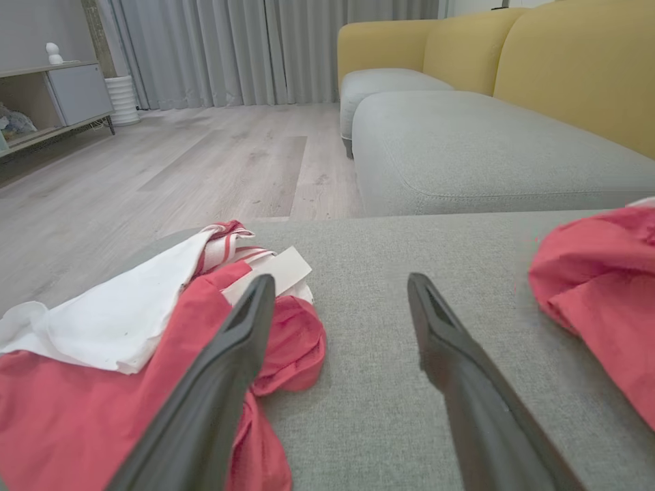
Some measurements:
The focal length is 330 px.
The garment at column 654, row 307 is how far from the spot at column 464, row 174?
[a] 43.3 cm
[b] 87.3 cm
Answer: [a]
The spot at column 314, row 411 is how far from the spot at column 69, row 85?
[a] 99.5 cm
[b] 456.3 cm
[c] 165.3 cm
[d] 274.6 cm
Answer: [d]
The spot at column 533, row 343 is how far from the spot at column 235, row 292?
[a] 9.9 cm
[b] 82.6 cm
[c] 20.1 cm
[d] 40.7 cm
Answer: [c]
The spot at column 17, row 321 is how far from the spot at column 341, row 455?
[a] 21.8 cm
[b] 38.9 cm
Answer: [a]
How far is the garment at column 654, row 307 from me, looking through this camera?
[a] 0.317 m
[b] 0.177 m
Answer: [b]
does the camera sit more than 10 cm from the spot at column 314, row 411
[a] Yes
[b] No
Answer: [a]
